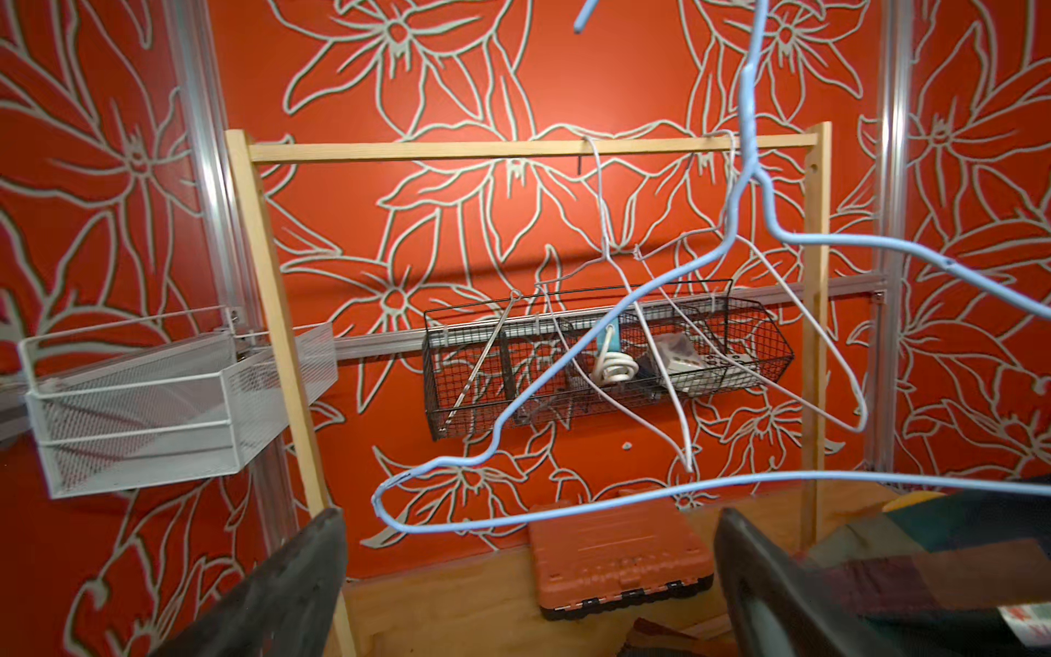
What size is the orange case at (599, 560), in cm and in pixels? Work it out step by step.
Physical span ~ 26.2 cm
Opposite edges: (534, 573), (702, 542)
Span in pixels = sqrt((702 - 534)**2 + (573 - 542)**2) = 171 px
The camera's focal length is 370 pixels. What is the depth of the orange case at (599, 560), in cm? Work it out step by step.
Depth = focal length * physical span / span in pixels = 370 * 26.2 / 171 = 56.7 cm
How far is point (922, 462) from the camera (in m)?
0.767
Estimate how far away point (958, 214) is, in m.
0.667
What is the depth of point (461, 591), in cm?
59.8
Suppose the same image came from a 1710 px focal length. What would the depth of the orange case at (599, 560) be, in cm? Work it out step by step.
Depth = focal length * physical span / span in pixels = 1710 * 26.2 / 171 = 262.0 cm
